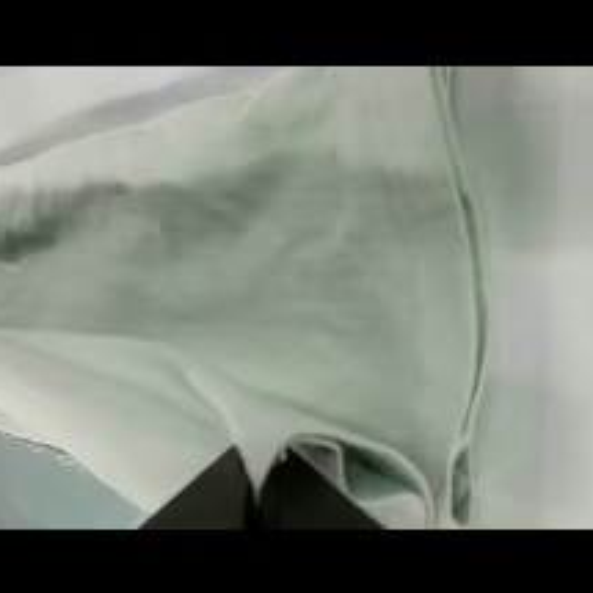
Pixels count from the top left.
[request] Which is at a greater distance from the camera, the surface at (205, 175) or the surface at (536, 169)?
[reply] Looks like the surface at (205, 175).
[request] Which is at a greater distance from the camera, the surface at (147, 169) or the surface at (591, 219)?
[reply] Looks like the surface at (147, 169).
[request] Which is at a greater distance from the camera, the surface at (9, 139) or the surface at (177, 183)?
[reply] Looks like the surface at (9, 139).
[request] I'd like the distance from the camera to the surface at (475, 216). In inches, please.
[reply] Approximately 8.1 inches.
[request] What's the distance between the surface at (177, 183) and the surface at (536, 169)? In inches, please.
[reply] roughly 5.1 inches
